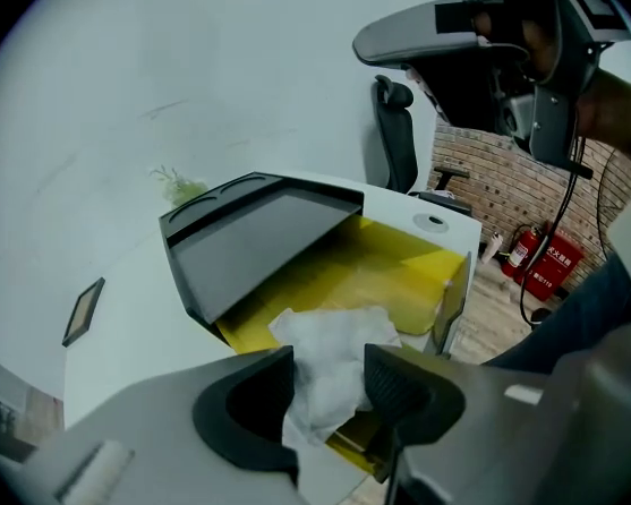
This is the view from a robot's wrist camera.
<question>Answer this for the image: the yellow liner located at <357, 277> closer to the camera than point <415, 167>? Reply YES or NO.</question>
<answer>YES.</answer>
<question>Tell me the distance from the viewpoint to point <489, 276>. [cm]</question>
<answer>Its depth is about 96.7 centimetres.</answer>
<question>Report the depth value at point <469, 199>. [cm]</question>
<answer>It's roughly 126.1 centimetres from the lens.</answer>
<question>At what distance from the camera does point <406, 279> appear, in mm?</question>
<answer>The depth is 178 millimetres.</answer>
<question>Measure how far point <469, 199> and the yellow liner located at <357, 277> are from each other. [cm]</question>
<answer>Roughly 187.8 centimetres.</answer>
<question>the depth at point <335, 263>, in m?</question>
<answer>Roughly 0.210 metres from the viewpoint.</answer>
